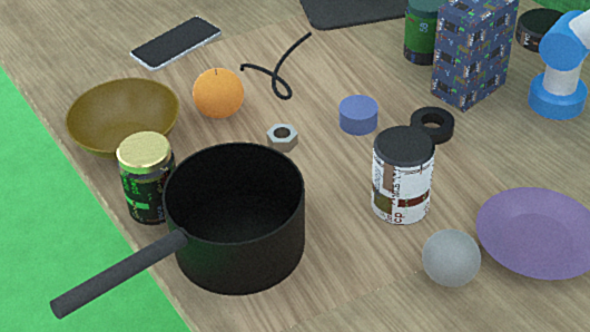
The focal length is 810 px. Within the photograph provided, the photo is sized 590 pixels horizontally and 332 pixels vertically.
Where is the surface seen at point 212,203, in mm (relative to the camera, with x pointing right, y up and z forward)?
(-110, -49, 1071)

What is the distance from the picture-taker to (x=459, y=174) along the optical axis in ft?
3.611

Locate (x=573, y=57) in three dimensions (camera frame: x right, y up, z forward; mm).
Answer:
(371, 145, 1093)

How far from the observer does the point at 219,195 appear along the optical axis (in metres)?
1.072

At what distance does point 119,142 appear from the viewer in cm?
116.4

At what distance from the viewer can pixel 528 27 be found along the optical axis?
4.199 feet

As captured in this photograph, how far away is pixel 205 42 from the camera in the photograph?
1.335 metres

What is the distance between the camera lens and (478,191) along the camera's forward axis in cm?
107.7

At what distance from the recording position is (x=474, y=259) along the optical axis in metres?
0.930

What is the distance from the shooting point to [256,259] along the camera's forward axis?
36.37 inches

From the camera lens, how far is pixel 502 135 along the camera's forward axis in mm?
1154

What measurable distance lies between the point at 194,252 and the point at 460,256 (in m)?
0.300

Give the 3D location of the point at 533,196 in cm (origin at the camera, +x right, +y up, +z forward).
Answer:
(30.3, -3.8, 104.9)
